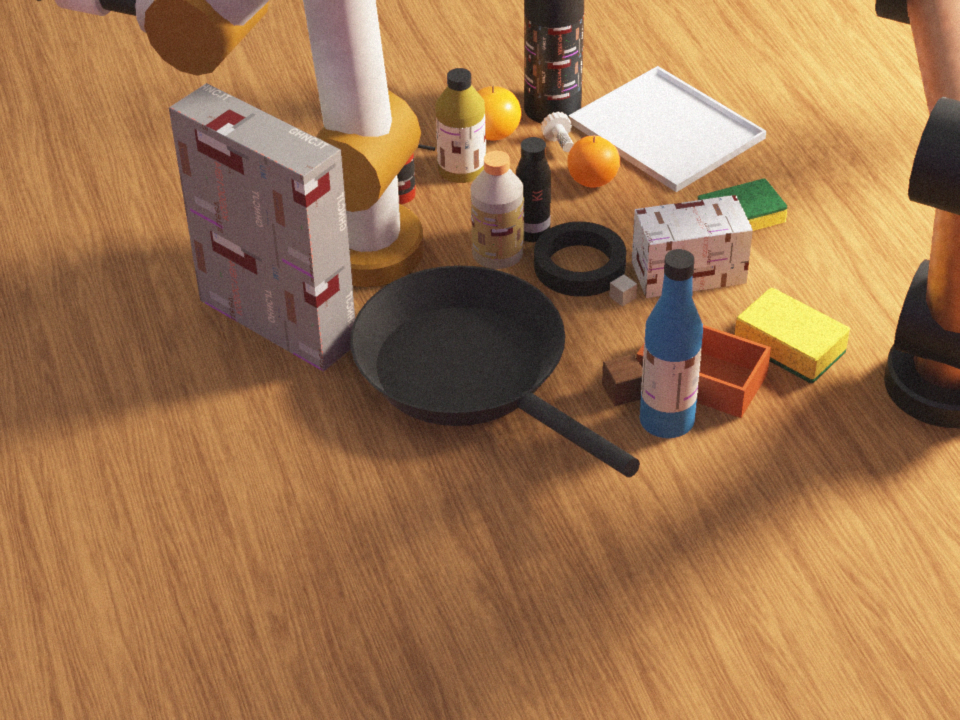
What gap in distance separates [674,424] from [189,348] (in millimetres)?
563

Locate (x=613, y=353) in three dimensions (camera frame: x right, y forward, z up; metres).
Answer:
(0.152, 2.086, 0.007)

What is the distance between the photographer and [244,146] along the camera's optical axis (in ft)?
6.288

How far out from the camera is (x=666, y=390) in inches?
76.35

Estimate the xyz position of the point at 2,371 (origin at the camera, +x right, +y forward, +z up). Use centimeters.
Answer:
(-54.1, 208.0, -1.3)

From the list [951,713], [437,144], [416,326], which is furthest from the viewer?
[437,144]

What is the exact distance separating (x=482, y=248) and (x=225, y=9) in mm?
415

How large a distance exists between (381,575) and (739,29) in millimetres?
1074

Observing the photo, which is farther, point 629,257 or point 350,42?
point 629,257

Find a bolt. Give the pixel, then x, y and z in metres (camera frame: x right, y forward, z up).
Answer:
(558, 130), at (0.100, 2.347, 0.294)

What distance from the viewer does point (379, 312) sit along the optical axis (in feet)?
6.886

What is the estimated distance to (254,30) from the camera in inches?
101.10

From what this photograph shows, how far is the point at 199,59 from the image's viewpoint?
6.717 feet

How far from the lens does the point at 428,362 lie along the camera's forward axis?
2.074 m

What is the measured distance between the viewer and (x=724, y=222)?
212.1 cm

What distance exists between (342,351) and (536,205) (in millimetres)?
303

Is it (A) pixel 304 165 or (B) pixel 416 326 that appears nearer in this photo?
(A) pixel 304 165

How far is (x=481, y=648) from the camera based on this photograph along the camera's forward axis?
70.45 inches
